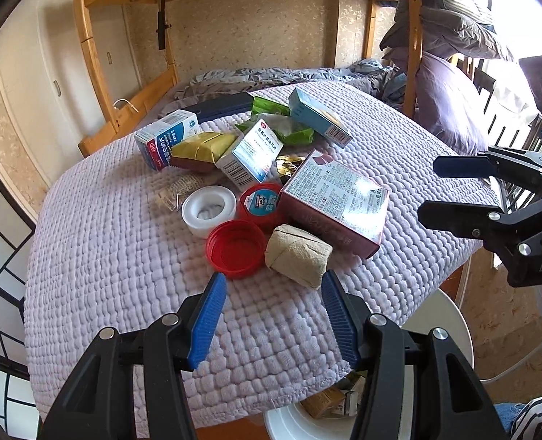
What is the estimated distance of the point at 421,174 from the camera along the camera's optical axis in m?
0.24

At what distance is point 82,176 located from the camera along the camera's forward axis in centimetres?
26.5

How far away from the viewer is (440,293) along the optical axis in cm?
21.8

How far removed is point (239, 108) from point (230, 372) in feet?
1.16

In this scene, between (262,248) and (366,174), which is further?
(366,174)

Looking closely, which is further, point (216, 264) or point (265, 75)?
point (265, 75)

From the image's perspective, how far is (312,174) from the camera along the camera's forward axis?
179 mm

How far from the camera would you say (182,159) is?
8.33 inches

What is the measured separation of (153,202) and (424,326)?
39.3cm

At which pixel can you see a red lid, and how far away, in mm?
(236, 247), 173 mm

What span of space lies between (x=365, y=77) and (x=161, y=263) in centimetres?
200.4

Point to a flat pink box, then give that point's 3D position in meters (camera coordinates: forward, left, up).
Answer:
[338,204], at (0.165, -0.051, 0.012)

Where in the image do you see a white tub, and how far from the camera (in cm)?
(209,209), 19.3 cm

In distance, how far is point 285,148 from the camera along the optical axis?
0.864 feet

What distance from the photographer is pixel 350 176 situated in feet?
0.63

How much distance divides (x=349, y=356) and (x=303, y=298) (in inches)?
3.23

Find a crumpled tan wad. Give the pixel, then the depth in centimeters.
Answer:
(297, 256), 14.1 centimeters

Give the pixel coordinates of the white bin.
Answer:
(303, 434)

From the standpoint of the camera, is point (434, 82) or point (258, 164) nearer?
point (258, 164)

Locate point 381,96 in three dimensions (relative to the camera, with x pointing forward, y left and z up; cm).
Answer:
(123.7, -76.0, 86.1)

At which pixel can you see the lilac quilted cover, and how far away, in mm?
(104, 263), 170 mm

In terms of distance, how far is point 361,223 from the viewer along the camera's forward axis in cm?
15.8

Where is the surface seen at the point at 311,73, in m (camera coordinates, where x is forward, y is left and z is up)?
(1.619, -0.351, 1.281)
